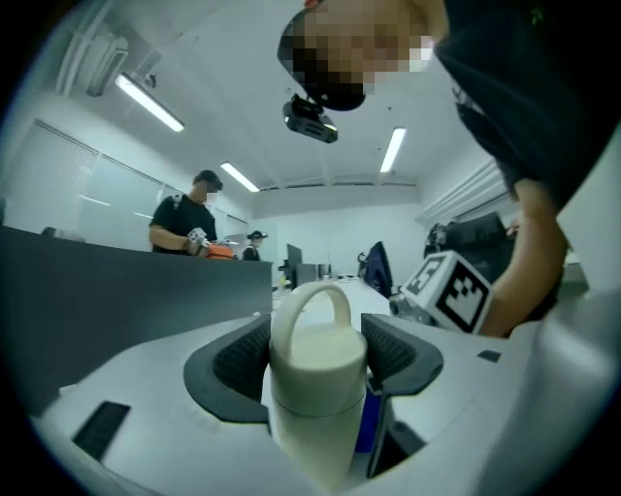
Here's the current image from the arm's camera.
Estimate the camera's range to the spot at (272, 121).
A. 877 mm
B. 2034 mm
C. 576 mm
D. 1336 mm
B. 2034 mm
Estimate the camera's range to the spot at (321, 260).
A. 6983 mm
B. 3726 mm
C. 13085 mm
B. 3726 mm
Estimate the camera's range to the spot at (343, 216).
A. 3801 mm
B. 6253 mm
A. 3801 mm
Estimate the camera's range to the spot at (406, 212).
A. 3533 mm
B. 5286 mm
A. 3533 mm
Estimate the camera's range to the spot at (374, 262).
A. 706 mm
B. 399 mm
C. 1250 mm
C. 1250 mm
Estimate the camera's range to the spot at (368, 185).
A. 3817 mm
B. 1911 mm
A. 3817 mm
